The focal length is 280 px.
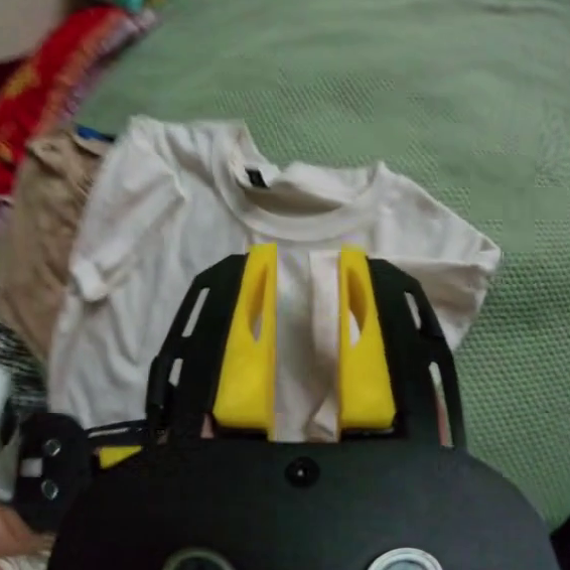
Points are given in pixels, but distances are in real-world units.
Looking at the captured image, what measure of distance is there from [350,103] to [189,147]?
20.5cm

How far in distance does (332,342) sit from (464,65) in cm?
38.9

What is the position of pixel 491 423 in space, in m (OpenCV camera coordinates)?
(0.190, 0.136, 0.202)

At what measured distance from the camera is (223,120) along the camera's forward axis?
1.072 ft

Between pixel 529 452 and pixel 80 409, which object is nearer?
pixel 529 452

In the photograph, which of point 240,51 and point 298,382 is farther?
point 240,51

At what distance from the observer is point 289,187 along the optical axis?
26.2 cm

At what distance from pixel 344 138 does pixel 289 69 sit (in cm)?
14.5

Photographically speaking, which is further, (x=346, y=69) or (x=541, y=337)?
(x=346, y=69)

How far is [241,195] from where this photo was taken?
0.29 metres

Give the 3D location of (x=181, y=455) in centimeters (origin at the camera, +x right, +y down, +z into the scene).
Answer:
(-2.2, 3.5, 5.1)

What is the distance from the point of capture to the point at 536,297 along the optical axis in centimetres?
20.1

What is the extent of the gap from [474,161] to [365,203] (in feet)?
0.44

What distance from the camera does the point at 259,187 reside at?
274 mm

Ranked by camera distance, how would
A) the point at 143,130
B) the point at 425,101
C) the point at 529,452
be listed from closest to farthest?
1. the point at 529,452
2. the point at 425,101
3. the point at 143,130

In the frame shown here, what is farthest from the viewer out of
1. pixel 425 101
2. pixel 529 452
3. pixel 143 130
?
pixel 143 130

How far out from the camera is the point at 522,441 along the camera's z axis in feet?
0.61

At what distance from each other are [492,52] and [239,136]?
38.5cm

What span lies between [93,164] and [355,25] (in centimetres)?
43.0

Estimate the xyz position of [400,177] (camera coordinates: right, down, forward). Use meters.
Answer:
(0.111, -0.103, 0.243)

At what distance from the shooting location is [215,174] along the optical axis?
0.30 meters

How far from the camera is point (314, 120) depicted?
0.29m

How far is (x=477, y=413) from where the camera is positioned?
0.684ft
